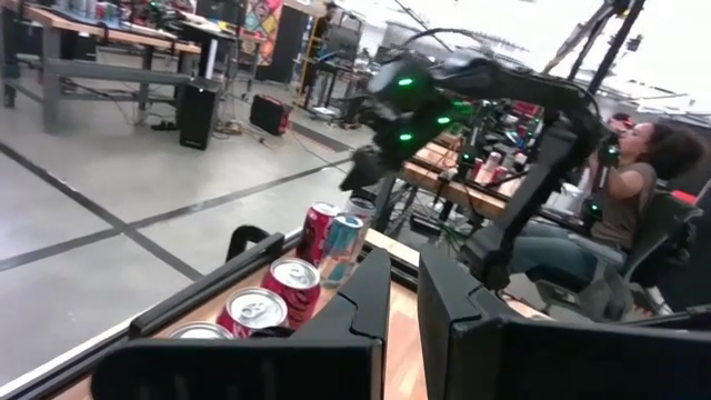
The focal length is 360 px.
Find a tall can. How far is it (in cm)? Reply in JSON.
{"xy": [337, 266], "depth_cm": 65.9}
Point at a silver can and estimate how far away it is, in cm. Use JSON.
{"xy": [198, 329], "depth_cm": 28.5}
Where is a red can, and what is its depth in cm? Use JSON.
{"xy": [322, 212], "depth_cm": 66.6}
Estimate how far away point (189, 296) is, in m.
0.52
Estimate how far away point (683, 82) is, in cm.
388.3
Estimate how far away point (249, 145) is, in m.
3.98
